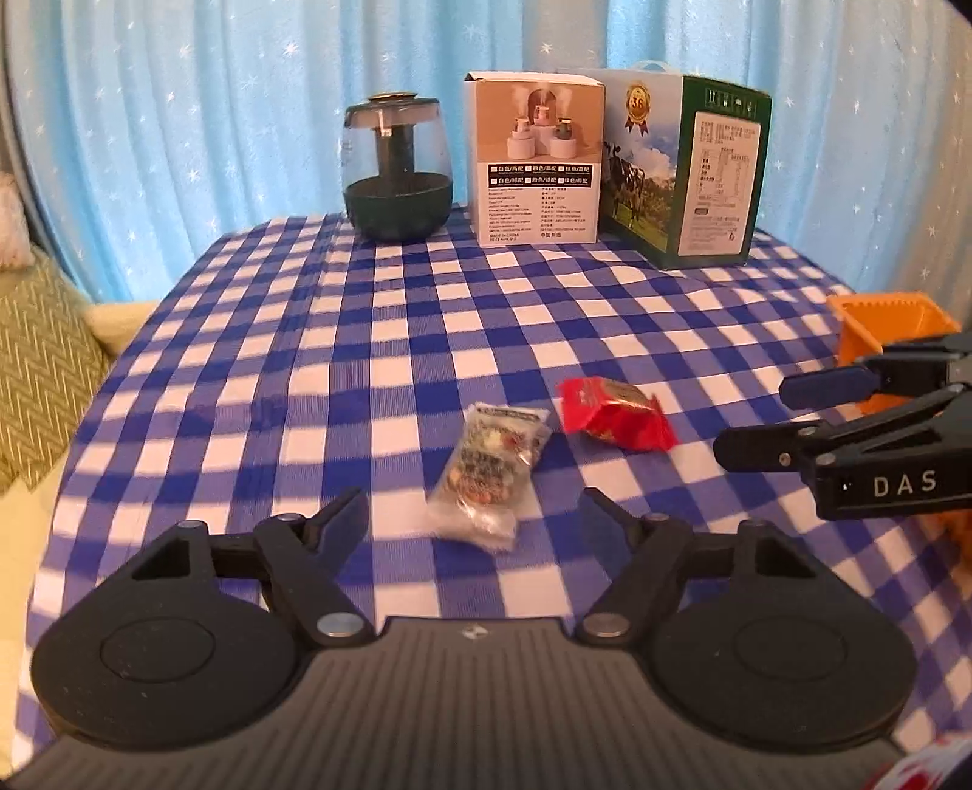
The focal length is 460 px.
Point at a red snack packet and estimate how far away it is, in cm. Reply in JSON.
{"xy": [614, 413], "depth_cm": 23.4}
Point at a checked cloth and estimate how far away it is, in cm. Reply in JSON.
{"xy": [364, 341], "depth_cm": 33.1}
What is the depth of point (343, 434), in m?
0.260
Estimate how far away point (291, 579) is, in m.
0.070
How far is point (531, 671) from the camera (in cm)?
5.1
